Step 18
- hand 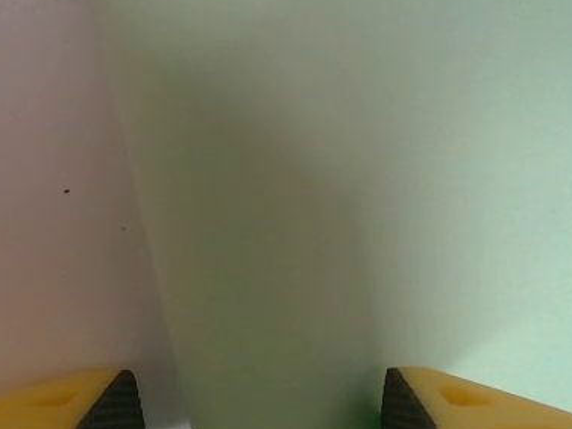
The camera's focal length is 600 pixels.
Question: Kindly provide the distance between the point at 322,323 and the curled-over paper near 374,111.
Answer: approximately 0.035 meters

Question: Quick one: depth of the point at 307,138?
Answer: approximately 0.093 meters

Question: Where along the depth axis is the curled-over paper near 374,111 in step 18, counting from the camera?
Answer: approximately 0.096 meters

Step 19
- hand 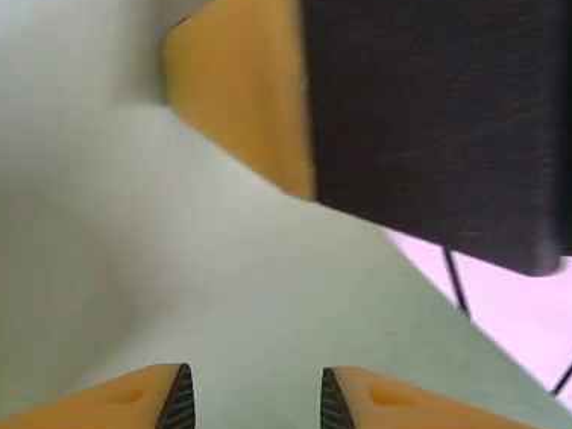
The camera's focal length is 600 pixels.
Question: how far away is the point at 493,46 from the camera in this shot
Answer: approximately 0.074 meters

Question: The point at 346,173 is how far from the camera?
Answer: approximately 0.084 meters

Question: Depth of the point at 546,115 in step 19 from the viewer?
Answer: approximately 0.075 meters

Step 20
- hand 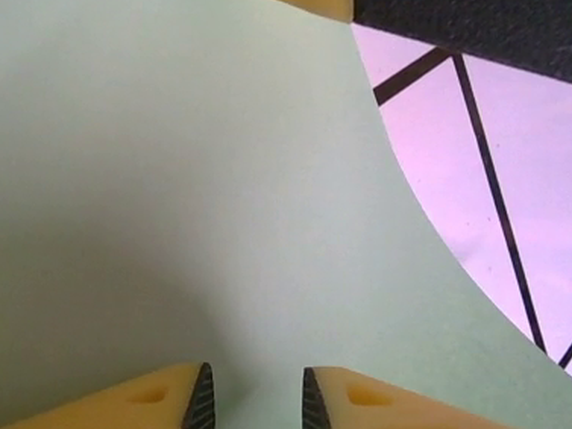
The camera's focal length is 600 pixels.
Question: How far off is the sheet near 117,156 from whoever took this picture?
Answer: approximately 0.086 meters

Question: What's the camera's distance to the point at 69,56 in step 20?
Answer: approximately 0.080 meters

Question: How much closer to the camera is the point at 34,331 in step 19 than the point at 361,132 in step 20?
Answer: 0.022 meters

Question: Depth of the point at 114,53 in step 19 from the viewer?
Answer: approximately 0.104 meters

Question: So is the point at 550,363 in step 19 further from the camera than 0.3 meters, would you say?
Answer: no

